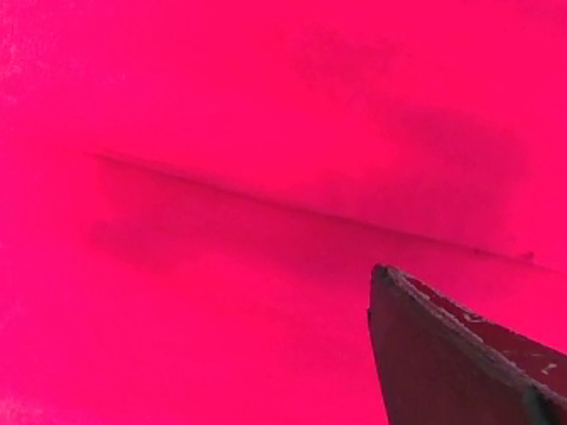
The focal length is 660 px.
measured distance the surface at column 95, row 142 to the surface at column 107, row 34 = 3.0 centimeters
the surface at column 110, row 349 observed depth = 20.4 centimeters
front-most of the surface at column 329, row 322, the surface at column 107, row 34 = the surface at column 107, row 34
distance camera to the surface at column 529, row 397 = 8.1 centimeters
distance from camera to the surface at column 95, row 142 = 18.4 centimeters
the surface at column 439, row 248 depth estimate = 20.7 centimeters
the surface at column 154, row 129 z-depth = 18.5 centimeters
